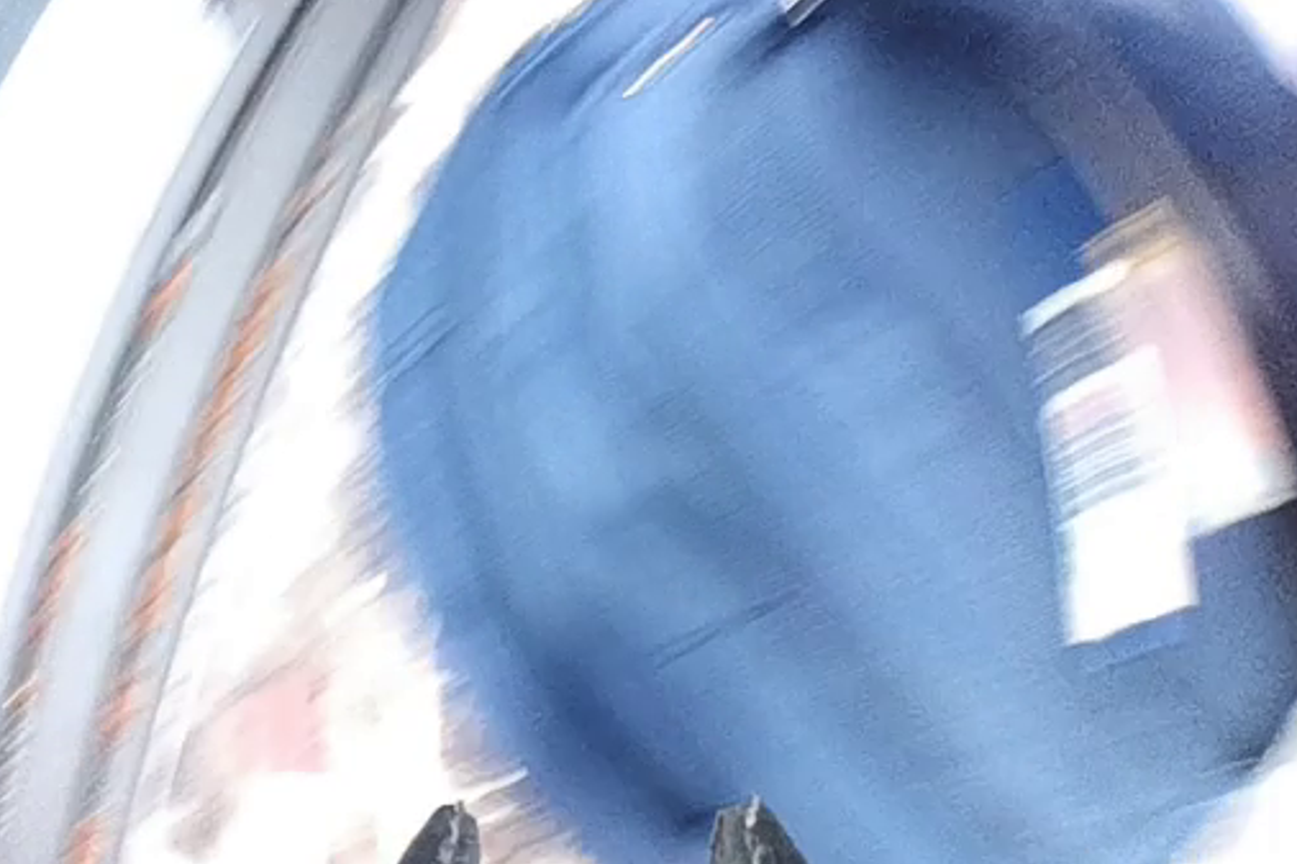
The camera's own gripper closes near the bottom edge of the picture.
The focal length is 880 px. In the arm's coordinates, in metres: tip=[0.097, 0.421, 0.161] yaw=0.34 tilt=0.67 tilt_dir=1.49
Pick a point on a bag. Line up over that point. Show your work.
Bag: pixel (752, 447)
Going straight down, the gripper lands at: (460, 696)
Gap right in the image: about 0.051 m
Gap up in the image: about 0.055 m
Image right, in the arm's axes = (cos(yaw), sin(yaw)) = (cos(0.34), sin(0.34)) = (0.943, 0.333)
Image up, in the arm's axes = (-sin(yaw), cos(yaw)) = (-0.333, 0.943)
Move = gap right * image right + gap up * image up = 0.051 * (0.943, 0.333) + 0.055 * (-0.333, 0.943) = (0.030, 0.069) m
Goal = tip + move = (0.097, 0.421) + (0.030, 0.069) = (0.127, 0.490) m
Length of the move = sqrt(0.030^2 + 0.069^2) = 0.075 m
Lined up before the move (within 0.02 m)? 0.075 >= 0.02, so no
